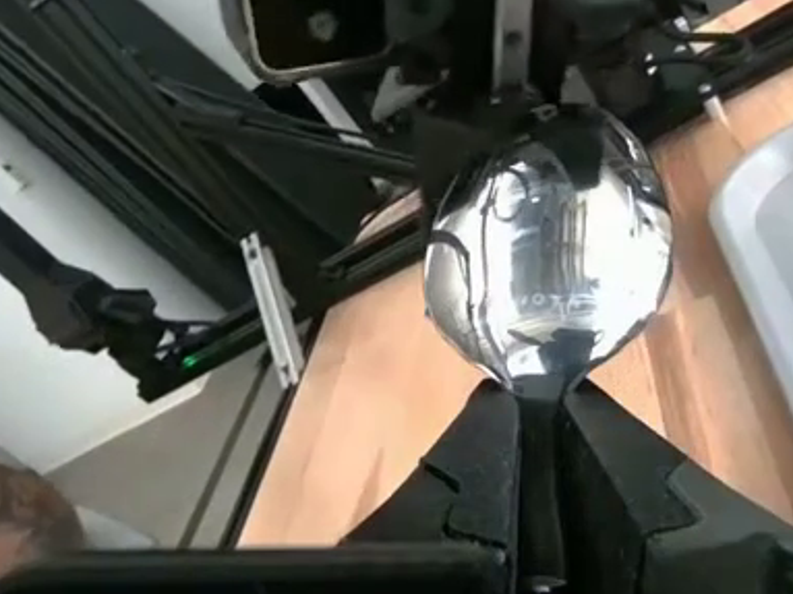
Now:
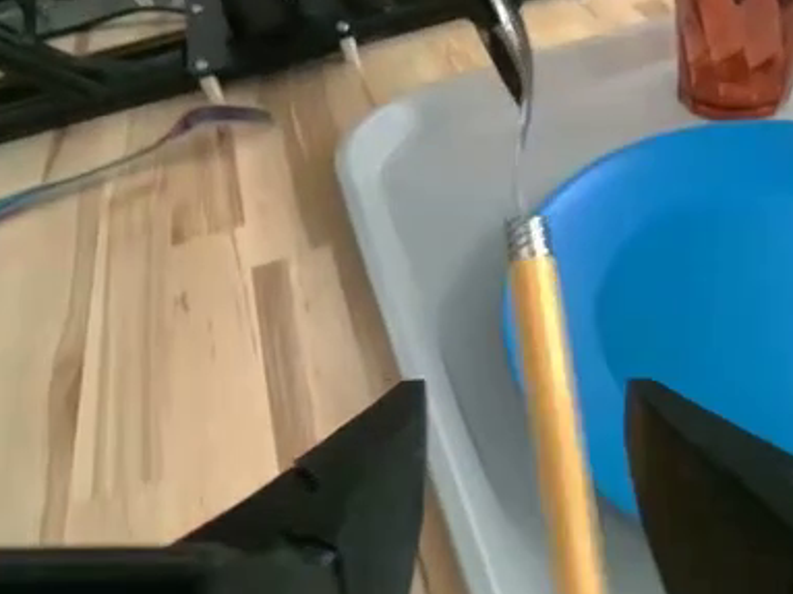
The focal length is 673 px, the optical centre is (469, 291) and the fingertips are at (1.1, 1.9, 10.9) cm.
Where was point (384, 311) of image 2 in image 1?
[765, 341]
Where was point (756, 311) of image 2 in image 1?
out of view
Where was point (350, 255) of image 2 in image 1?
[732, 297]
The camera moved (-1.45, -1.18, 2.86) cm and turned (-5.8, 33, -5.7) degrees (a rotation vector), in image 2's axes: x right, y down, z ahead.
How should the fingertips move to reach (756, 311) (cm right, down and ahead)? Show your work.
In image 1: out of view, so can't triangulate
Depth ≈ 29.4 cm
Right of the camera = (x - centre x) × depth / focal length = (756 - 469) × 29.4 / 673 = 12.5 cm
Down from the camera = (y - centre y) × depth / focal length = (311 - 291) × 29.4 / 673 = 0.9 cm
From the fingertips = (right, down, depth) - fingertips = (12.5, 0.9, 29.4) - (1.1, 1.9, 10.9) = (11.4, -1.0, 18.5) cm
Between the fingers? no
